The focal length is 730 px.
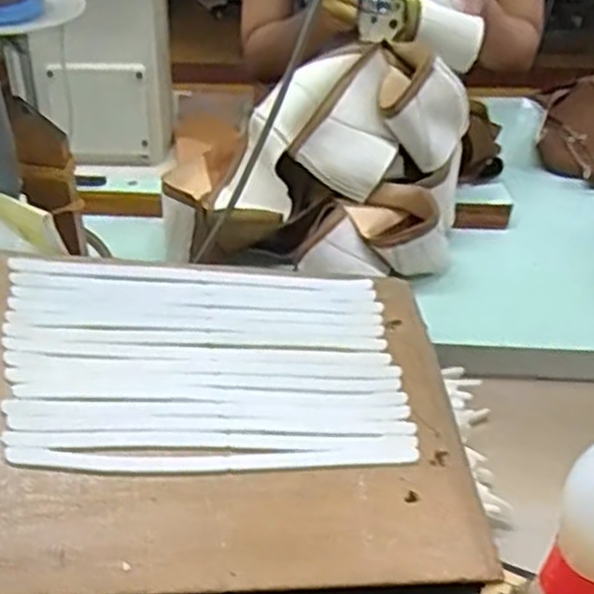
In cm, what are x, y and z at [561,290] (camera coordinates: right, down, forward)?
(27.1, 0.1, 80.6)

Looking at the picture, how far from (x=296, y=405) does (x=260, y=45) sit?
2.494 ft

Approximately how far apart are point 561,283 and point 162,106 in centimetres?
49.6

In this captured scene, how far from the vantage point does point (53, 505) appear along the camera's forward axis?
451 mm

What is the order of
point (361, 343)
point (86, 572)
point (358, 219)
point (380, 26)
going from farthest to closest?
point (380, 26) → point (358, 219) → point (361, 343) → point (86, 572)

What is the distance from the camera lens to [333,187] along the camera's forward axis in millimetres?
767

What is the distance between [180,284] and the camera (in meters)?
0.611

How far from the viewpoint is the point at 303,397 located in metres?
0.573

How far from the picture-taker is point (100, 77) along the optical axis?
852mm

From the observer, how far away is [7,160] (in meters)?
0.607

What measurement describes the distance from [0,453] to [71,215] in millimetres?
274

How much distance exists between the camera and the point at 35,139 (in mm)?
628

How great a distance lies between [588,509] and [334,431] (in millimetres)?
197

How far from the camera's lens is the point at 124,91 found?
869 millimetres

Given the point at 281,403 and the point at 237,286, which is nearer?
the point at 281,403

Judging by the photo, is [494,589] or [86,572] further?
[494,589]

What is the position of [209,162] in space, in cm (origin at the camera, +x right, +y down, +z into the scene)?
(-9.8, -14.0, 83.7)

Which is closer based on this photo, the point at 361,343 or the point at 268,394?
the point at 268,394

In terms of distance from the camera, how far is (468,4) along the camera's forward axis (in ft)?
3.086

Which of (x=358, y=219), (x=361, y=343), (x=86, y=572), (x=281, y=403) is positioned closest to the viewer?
(x=86, y=572)

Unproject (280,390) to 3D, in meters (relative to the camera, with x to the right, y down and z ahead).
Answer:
(-0.013, 0.075, 0.572)

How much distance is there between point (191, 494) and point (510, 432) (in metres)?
0.323

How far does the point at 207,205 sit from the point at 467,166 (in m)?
0.304
